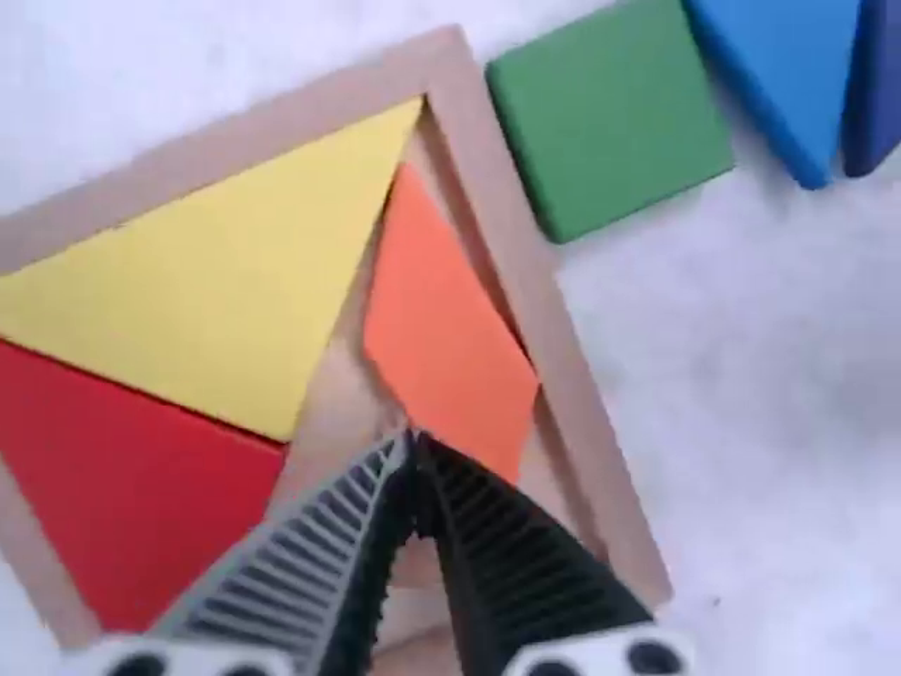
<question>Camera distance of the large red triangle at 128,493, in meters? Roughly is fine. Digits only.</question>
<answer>0.12</answer>
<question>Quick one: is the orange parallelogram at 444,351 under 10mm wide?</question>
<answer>No</answer>
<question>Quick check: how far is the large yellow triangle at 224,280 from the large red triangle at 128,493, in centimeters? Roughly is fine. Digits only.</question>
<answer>4</answer>
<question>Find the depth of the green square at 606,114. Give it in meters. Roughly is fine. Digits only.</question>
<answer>0.11</answer>
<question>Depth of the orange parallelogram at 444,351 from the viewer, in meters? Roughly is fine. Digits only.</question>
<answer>0.12</answer>
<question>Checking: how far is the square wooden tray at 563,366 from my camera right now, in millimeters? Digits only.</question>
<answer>120</answer>
